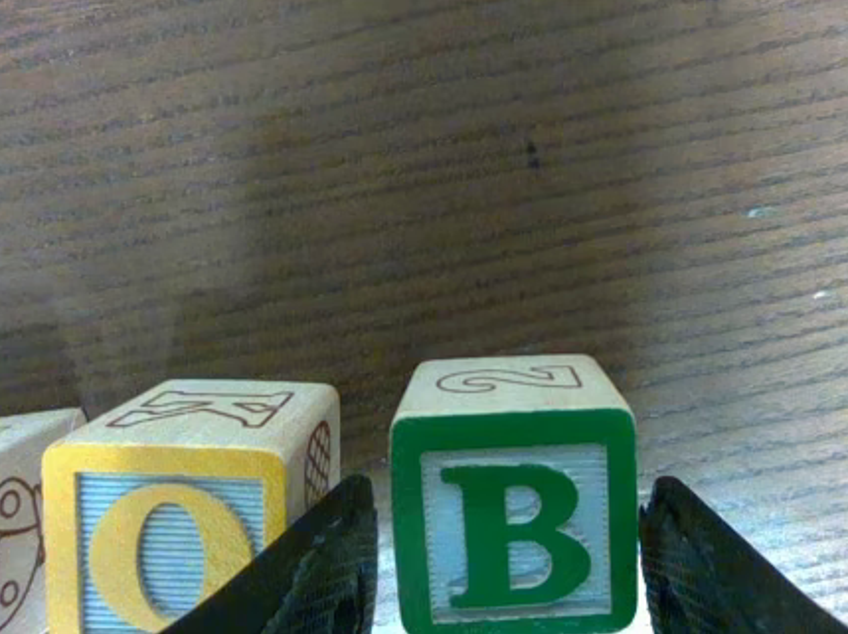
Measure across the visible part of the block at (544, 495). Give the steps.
Real size ≈ 2.9 cm
Opposite edges: (392, 501), (635, 493)
Size in pixels = √((635 - 392)² + (501 - 493)²) = 243 px
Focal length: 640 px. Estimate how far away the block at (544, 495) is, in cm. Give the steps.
Distance from the camera = focal length · real size / size in pixels = 640 · 2.9 / 243 = 7.6 cm
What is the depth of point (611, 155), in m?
0.104
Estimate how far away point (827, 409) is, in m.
0.110
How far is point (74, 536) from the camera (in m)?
0.077
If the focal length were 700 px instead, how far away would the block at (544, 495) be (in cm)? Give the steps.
Distance from the camera = focal length · real size / size in pixels = 700 · 2.9 / 243 = 8.4 cm
